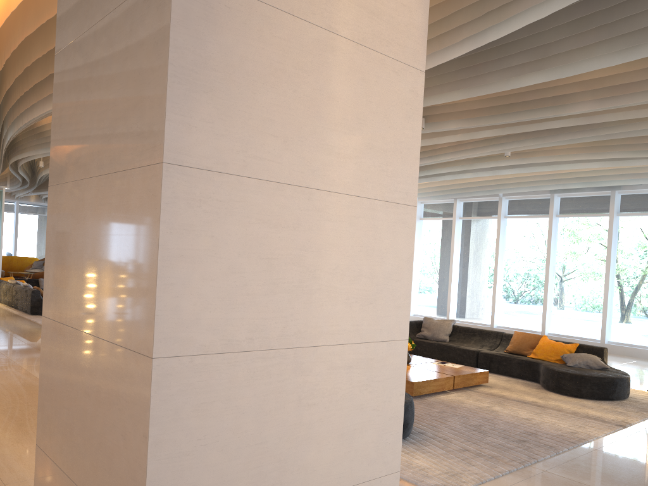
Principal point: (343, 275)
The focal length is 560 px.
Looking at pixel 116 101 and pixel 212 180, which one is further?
pixel 116 101

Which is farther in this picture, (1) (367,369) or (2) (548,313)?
(2) (548,313)

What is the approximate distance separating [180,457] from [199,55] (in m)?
1.34

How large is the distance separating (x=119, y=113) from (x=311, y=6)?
0.82 m

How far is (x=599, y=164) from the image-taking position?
964 cm

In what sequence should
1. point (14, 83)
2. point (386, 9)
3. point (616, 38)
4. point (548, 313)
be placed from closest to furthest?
1. point (386, 9)
2. point (616, 38)
3. point (14, 83)
4. point (548, 313)

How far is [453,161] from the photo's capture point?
35.5ft

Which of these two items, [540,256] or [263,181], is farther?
[540,256]

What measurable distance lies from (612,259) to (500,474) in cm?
920

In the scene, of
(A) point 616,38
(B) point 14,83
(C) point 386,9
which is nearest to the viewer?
(C) point 386,9

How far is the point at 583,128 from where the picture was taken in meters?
7.58

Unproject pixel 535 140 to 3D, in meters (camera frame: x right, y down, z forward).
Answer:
(2.81, -1.98, 8.22)

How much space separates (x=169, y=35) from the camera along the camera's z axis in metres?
1.77

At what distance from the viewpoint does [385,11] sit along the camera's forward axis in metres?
2.42

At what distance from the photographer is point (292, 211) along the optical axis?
214 centimetres

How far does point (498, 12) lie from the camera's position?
449cm

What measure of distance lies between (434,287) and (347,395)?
13702mm

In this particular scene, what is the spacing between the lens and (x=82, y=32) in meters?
2.39

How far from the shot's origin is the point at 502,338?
30.8 feet

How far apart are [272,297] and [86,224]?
85 cm

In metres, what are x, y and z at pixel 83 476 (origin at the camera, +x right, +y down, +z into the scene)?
(-1.03, 0.80, 2.22)

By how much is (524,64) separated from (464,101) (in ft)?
5.22

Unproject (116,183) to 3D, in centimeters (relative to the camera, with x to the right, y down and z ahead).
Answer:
(-84, -34, 206)
